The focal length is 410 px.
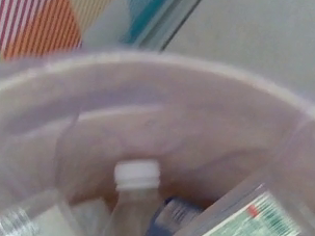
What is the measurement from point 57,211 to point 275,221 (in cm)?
10.8

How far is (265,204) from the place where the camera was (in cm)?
20.6

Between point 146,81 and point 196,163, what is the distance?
11.4 cm

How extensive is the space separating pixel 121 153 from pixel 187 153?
48 millimetres

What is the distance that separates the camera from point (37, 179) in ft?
0.903

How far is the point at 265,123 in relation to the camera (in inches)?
8.44

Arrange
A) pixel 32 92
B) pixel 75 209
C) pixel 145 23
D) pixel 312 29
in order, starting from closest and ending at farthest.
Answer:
1. pixel 32 92
2. pixel 75 209
3. pixel 312 29
4. pixel 145 23

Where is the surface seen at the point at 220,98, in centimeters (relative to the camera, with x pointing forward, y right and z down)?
(21.4, 3.3, -1.0)

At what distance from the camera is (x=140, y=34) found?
0.599 meters

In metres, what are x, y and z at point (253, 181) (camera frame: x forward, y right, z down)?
(0.215, 0.051, 0.034)

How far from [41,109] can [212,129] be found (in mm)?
102

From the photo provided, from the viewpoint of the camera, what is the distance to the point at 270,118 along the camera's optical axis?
20.7 centimetres

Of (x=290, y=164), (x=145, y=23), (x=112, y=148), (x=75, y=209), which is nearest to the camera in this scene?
(x=290, y=164)

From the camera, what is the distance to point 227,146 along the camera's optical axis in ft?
0.860

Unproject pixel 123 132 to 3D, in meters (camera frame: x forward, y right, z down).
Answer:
(0.268, -0.022, 0.010)

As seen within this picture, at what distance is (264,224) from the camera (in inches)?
7.97

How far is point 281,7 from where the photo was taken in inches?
21.84

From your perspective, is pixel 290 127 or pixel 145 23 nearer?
pixel 290 127

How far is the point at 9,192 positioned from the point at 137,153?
9.2cm

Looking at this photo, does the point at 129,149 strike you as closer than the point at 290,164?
No

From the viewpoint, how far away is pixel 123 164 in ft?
0.959

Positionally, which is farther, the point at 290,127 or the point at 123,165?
the point at 123,165

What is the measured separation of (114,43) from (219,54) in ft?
0.456
